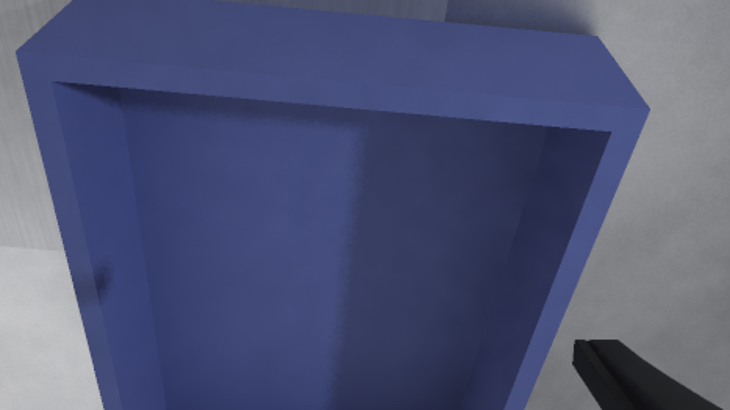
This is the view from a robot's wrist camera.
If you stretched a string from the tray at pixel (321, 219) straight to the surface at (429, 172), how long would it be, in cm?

They're about 3.8 cm apart.

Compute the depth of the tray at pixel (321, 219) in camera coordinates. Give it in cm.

Looks like 20.1 cm.

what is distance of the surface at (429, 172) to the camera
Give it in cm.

The depth is 18.9 cm.

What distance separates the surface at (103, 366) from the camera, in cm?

Estimated at 19.2 cm.

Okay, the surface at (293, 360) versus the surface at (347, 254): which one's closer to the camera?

It looks like the surface at (347, 254) is nearer.

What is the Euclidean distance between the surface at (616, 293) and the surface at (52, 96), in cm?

~19.0 cm

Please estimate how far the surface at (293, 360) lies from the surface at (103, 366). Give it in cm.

roughly 7.5 cm

